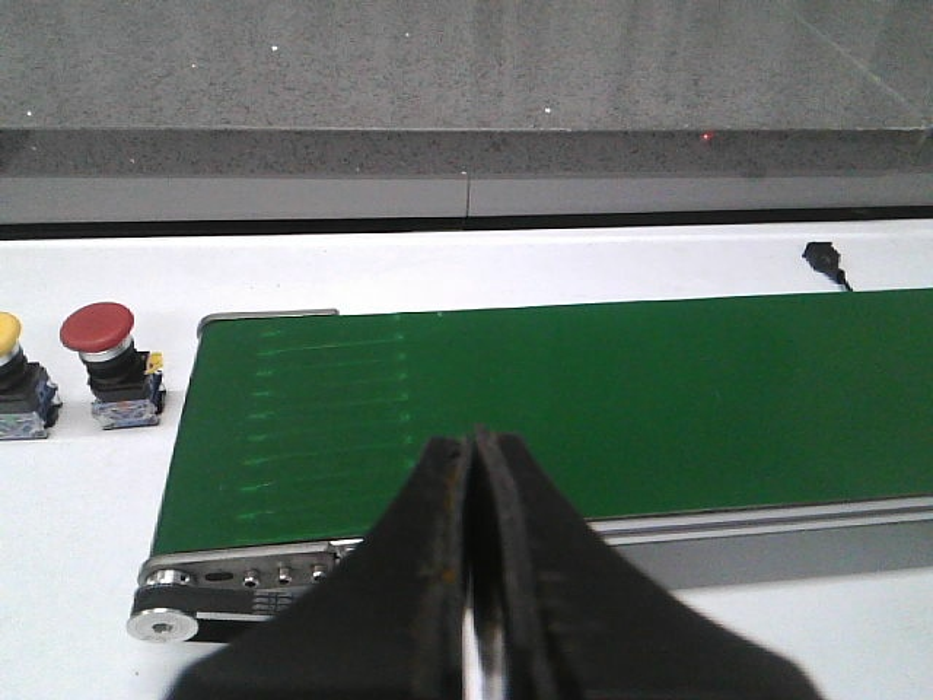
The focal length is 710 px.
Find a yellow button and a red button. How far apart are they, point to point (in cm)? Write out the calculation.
Yellow button: pixel (10, 327), depth ~ 40.0 cm
Red button: pixel (98, 327), depth ~ 40.1 cm
Offset in the image plane ~ 4.8 cm
Depth offset = 40.1 - 40.0 = 0.1 cm
Total distance = sqrt(offset in the image plane**2 + depth offset**2) = sqrt(4.8**2 + 0.1**2) = 4.8 cm
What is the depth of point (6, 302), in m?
0.523
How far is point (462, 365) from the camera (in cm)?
39.9
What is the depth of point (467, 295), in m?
0.551
